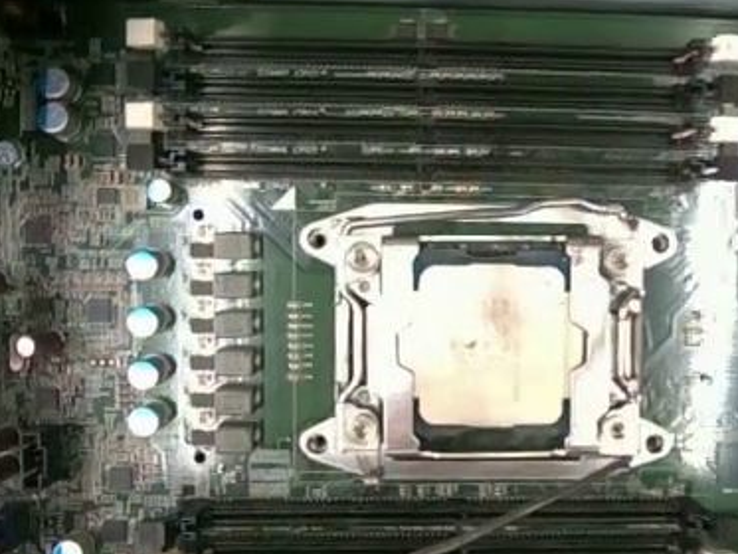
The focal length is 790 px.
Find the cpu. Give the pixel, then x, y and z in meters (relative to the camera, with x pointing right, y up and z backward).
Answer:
[487, 339], at (0.032, -0.017, -0.208)

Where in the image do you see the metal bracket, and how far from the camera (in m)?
(493, 232), 0.212 m

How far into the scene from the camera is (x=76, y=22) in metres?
0.223

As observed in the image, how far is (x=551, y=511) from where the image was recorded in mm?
213

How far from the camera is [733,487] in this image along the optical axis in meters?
0.212

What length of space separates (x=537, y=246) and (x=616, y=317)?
2.9cm

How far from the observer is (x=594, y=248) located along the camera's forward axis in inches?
8.18

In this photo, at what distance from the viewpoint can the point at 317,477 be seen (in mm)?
220

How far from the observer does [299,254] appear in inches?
8.63

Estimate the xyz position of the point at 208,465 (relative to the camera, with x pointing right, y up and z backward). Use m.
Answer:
(-0.044, -0.053, -0.222)

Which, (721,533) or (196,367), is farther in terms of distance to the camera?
(196,367)

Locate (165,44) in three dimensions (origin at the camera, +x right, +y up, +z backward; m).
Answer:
(-0.051, 0.059, -0.206)

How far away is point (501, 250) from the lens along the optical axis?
8.26 inches

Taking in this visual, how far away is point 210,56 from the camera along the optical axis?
215 millimetres

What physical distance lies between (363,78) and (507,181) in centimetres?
4.8

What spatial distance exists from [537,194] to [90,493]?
0.149 metres

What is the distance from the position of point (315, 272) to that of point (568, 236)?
7.0 centimetres

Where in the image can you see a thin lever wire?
(454,547)
